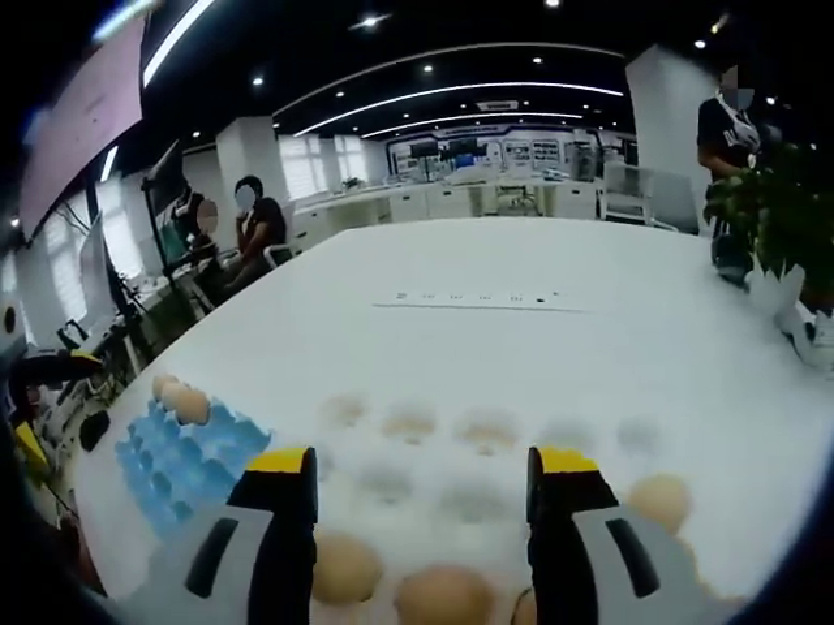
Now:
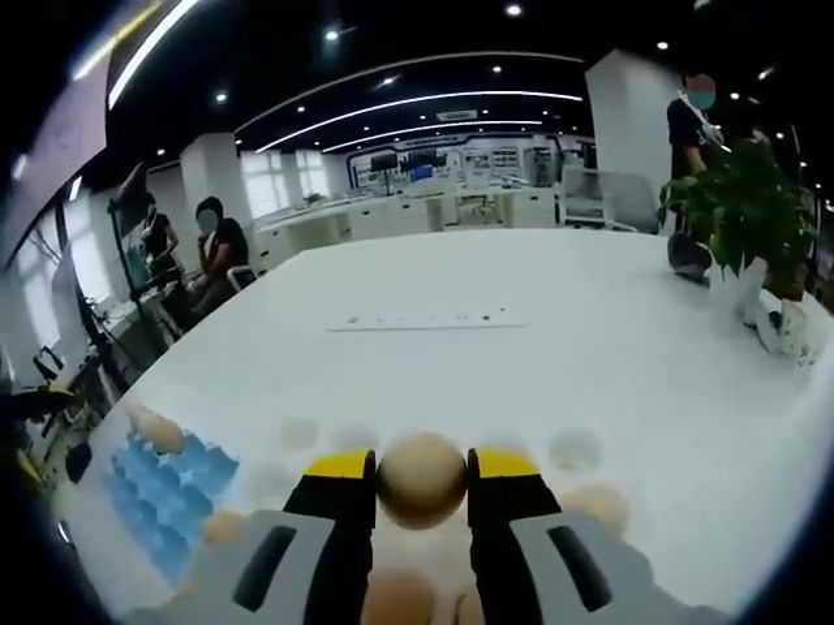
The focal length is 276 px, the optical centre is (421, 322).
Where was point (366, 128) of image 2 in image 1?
[406, 115]
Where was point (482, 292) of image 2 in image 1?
[533, 276]
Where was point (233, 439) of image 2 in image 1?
[268, 412]
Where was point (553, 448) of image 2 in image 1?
[610, 436]
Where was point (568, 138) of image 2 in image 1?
[609, 134]
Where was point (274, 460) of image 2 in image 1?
[313, 435]
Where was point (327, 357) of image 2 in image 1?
[373, 331]
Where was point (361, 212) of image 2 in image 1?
[401, 197]
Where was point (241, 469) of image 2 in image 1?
[274, 444]
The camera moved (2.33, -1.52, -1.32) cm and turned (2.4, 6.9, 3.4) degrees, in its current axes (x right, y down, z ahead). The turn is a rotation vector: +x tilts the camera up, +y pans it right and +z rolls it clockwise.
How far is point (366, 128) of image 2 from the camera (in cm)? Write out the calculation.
Same point in image 1: (406, 115)
Lens distortion: too large to triangulate
Estimated depth: about 506.2 cm
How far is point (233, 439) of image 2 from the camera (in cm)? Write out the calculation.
Same point in image 1: (268, 412)
Lens distortion: too large to triangulate
Estimated depth: about 22.7 cm
